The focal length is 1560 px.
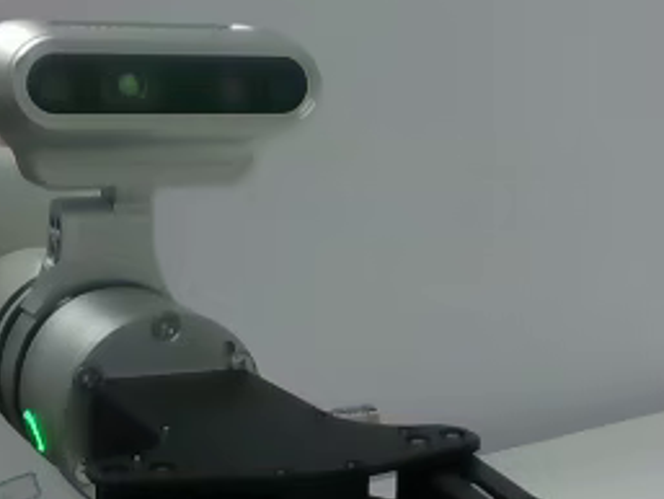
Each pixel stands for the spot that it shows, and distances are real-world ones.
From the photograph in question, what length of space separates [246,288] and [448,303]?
4.46 inches

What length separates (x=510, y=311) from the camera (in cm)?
88.0

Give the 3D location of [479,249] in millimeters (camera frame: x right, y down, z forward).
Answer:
(83, 0, 875)

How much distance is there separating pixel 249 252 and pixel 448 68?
15.0cm

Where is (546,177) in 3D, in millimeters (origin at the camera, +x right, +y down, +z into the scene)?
(120, -41, 876)

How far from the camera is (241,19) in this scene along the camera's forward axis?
0.85m

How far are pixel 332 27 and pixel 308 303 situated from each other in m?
0.15

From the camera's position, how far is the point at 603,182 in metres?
0.88

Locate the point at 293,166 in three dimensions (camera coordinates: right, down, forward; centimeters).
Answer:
(-2.1, -4.6, 86.2)

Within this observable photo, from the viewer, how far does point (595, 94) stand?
874 mm

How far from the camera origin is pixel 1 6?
2.758ft

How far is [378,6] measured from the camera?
857mm

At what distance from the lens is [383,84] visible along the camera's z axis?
862 millimetres

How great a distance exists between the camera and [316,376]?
873mm

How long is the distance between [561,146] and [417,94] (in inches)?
3.42

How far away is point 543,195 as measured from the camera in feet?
2.88
